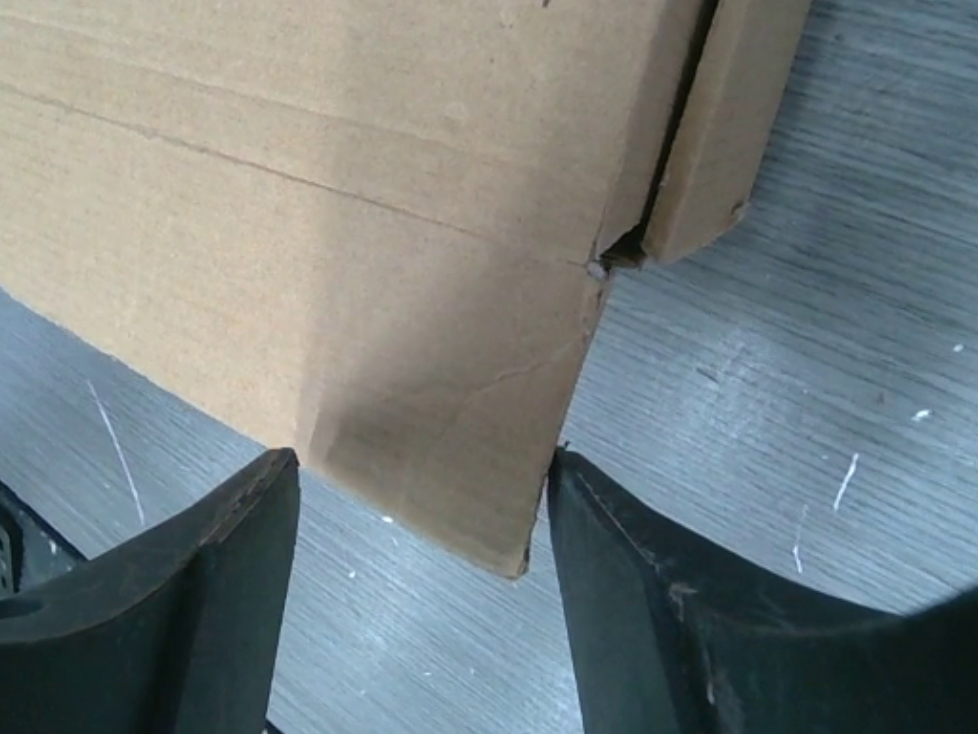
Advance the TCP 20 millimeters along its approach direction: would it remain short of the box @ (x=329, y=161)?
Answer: yep
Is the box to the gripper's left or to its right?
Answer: left
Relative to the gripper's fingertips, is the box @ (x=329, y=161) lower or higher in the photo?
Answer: higher
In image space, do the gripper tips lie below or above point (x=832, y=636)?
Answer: above
